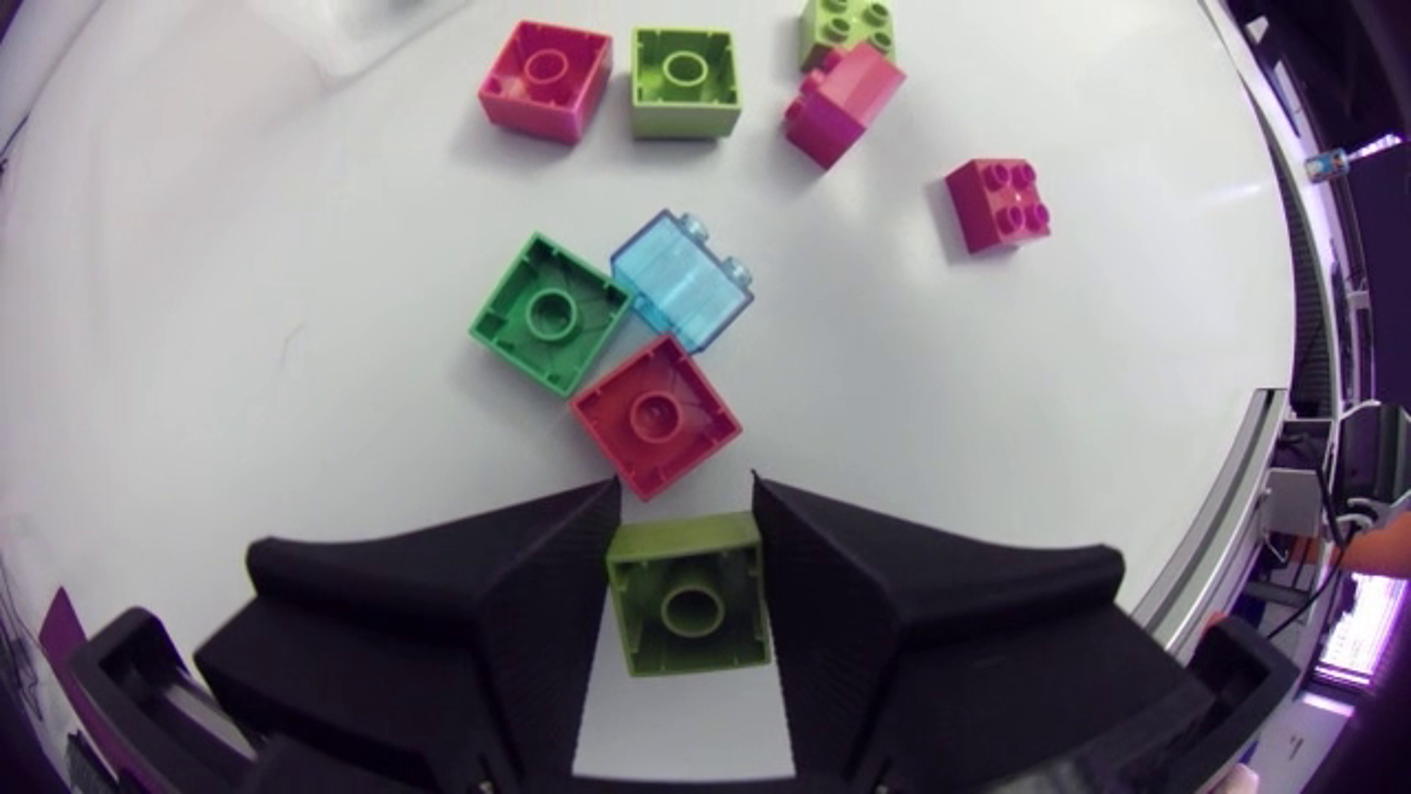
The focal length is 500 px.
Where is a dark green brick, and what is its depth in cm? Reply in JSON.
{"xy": [547, 314], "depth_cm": 13.0}
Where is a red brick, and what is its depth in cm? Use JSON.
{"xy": [655, 415], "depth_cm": 12.6}
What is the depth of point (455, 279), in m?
0.142
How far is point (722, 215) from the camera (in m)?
0.152
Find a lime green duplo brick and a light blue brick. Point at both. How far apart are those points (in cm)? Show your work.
Lime green duplo brick: pixel (686, 601), depth ≈ 9.7 cm
Light blue brick: pixel (680, 281), depth ≈ 12.0 cm
Difference in the image plane ≈ 7.0 cm
Depth difference = 12.0 - 9.7 = 2.3 cm
Total distance = √(difference in the image plane² + depth difference²) = √(7.0² + 2.3²) = 7.4 cm
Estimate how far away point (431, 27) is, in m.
0.144
